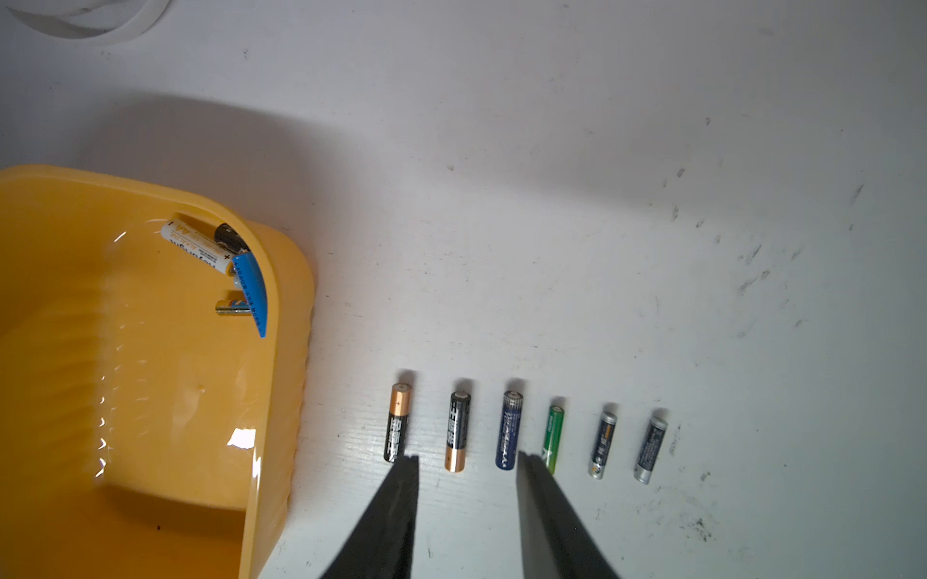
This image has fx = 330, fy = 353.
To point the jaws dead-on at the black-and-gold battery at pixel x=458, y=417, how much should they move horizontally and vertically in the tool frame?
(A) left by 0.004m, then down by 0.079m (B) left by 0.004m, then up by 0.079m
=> A
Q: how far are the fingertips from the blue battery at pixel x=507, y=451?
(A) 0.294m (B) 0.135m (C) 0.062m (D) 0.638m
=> B
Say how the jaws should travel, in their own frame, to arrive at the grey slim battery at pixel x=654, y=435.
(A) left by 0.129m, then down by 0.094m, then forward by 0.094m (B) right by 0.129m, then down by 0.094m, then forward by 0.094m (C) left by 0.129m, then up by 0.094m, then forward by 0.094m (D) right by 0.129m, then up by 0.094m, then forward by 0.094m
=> B
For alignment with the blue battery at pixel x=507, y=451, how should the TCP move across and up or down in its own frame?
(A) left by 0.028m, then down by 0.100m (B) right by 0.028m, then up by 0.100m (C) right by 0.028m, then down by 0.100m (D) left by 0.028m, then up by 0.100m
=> C
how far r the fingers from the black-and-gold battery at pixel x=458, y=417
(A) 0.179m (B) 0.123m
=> B
